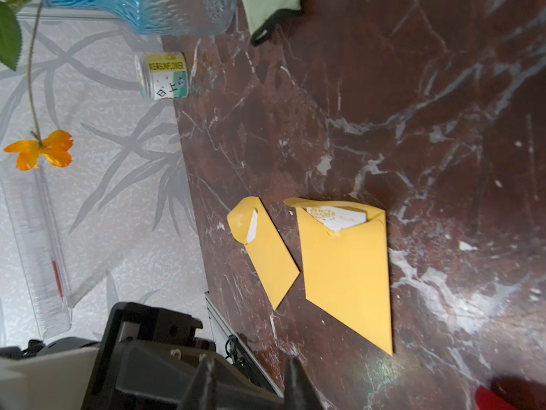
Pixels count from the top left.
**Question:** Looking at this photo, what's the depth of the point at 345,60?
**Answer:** 21.0 centimetres

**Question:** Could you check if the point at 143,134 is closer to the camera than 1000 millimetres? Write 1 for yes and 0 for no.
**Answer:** 1

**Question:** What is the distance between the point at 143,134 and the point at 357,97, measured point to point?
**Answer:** 65.6 centimetres

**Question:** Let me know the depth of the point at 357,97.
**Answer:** 20.6 centimetres

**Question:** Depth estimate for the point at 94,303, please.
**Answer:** 68.5 centimetres

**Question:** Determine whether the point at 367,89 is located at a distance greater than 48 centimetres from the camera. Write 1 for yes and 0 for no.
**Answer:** 0

